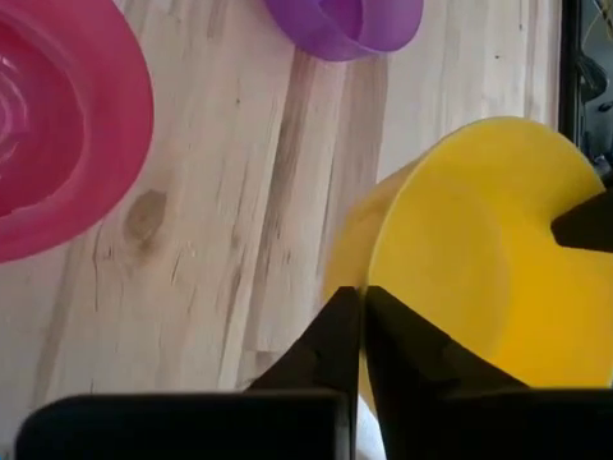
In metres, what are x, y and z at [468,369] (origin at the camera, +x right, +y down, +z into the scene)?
(0.025, 0.021, 0.062)

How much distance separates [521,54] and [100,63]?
0.466m

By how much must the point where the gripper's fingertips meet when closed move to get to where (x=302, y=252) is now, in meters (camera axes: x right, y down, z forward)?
(-0.018, -0.005, 0.154)

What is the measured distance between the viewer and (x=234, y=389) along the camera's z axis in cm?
22.9

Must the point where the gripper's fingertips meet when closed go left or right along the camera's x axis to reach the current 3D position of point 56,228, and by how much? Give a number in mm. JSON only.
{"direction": "left", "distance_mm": 110}

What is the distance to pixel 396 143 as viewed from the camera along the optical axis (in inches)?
12.73

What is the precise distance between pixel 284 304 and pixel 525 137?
165mm

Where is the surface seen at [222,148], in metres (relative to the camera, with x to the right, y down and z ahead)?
(-0.046, -0.045, 0.233)

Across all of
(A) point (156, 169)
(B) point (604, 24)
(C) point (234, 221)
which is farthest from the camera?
(B) point (604, 24)

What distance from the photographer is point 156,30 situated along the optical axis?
21.4 centimetres

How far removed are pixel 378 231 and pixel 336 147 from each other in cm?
19.1

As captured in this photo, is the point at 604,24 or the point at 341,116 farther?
the point at 604,24

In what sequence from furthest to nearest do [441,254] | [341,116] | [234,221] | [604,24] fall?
[604,24] → [341,116] → [234,221] → [441,254]

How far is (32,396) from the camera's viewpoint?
0.174 m

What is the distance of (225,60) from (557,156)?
17.9 cm

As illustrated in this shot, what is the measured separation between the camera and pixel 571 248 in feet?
0.525

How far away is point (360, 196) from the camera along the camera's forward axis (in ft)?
0.972

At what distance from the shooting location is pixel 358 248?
11.2 cm

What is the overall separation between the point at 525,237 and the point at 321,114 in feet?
0.524

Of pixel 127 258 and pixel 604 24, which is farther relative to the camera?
pixel 604 24

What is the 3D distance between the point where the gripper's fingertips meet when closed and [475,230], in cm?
7.6

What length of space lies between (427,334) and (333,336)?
0.017 metres

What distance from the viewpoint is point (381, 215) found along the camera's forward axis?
0.347 ft

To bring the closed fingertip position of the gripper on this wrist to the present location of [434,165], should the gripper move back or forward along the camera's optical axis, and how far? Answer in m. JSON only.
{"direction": "forward", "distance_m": 0.034}

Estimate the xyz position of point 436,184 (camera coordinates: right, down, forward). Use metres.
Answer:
(0.047, -0.016, 0.148)

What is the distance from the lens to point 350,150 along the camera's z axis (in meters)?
0.293

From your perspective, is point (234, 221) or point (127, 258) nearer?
point (127, 258)
